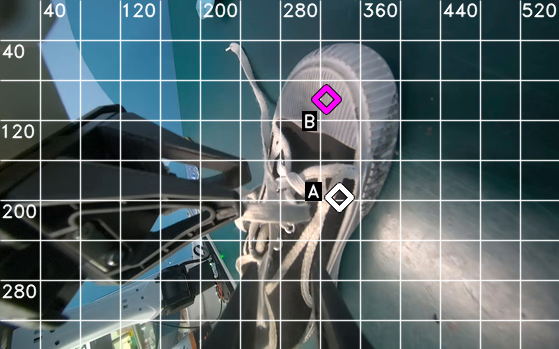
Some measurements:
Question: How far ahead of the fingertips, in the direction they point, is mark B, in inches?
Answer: It's 2.0 inches.

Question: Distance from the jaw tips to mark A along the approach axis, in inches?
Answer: 1.3 inches from the fingertips.

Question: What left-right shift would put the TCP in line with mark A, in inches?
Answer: My estimate is 1.4 inches to the right.

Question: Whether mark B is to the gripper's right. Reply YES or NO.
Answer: YES

